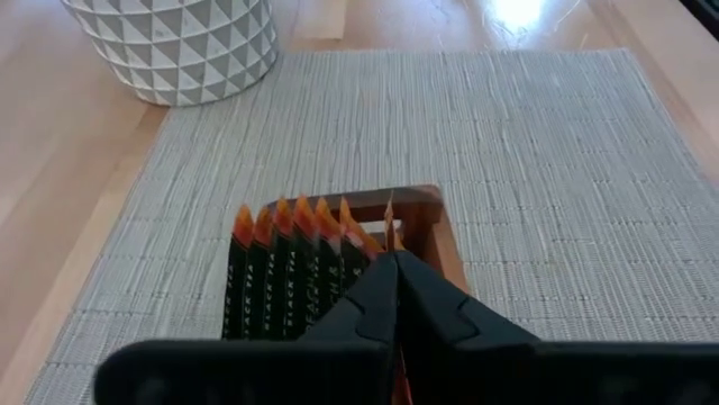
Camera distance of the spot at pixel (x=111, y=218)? 8.4 in
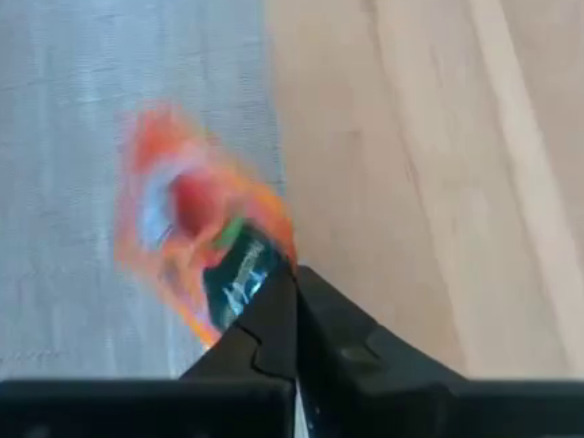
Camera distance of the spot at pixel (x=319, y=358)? 3.0 in
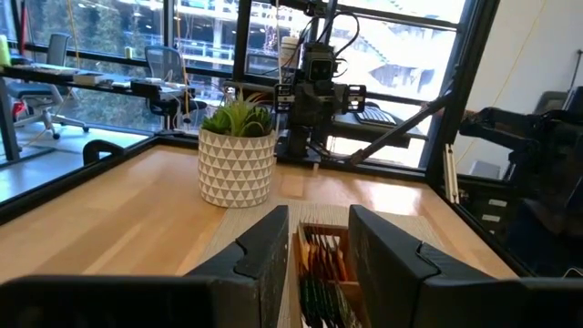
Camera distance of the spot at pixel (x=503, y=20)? 104.7 in
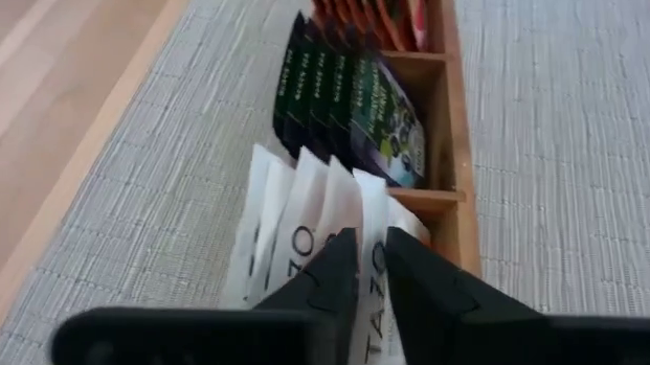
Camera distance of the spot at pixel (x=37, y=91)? 8.7 in
